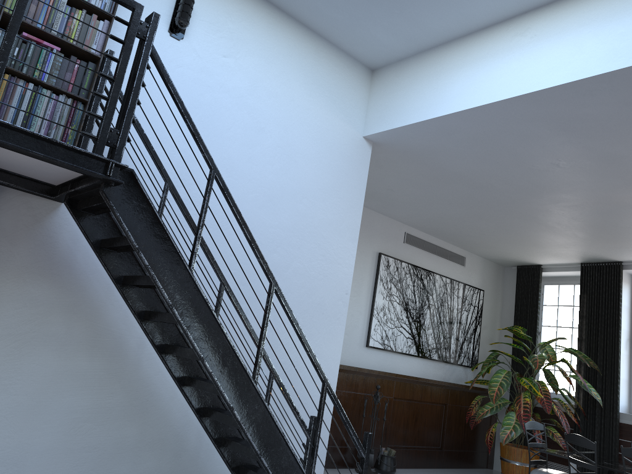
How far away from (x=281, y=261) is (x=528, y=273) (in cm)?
613

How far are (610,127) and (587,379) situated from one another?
5.05 meters

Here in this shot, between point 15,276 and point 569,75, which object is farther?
point 569,75

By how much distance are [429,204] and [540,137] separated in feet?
7.79

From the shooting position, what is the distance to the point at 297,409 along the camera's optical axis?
3.99m

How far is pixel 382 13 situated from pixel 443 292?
5031 mm

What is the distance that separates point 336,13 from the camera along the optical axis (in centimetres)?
452

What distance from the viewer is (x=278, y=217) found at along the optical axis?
4408 millimetres

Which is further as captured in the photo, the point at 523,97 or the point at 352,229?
the point at 352,229

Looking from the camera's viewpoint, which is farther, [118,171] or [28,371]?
[28,371]

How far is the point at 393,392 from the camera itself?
24.4ft

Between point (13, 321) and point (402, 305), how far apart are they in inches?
216

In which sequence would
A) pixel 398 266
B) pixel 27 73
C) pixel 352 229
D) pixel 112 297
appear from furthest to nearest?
pixel 398 266 → pixel 352 229 → pixel 112 297 → pixel 27 73

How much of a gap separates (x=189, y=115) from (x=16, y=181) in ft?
3.56

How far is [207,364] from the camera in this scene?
2922 millimetres

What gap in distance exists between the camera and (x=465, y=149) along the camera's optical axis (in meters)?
5.04

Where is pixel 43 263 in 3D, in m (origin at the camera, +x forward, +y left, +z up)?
(3.23, 1.61, -0.29)

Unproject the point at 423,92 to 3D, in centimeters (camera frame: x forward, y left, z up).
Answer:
(469, -92, 105)

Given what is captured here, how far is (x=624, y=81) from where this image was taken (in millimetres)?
3571

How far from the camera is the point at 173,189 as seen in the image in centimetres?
349

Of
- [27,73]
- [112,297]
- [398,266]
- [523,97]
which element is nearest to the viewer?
[27,73]

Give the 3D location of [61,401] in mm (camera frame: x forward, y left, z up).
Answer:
(3234, 1506, -1102)

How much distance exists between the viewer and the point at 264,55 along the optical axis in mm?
4447
